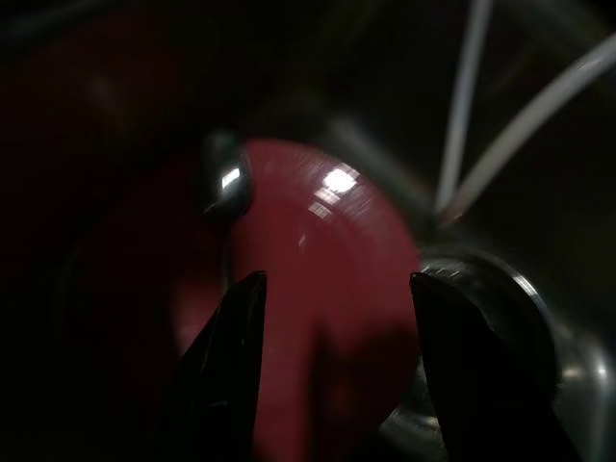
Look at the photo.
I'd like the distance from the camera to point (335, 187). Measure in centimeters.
~28.5 centimeters.
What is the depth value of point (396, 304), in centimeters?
~25.9 centimeters.
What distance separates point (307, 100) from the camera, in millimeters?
~368 millimeters.
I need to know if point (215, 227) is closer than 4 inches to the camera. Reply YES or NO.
NO.
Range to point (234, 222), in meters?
~0.267 meters.
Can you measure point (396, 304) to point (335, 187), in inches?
~3.7 inches.
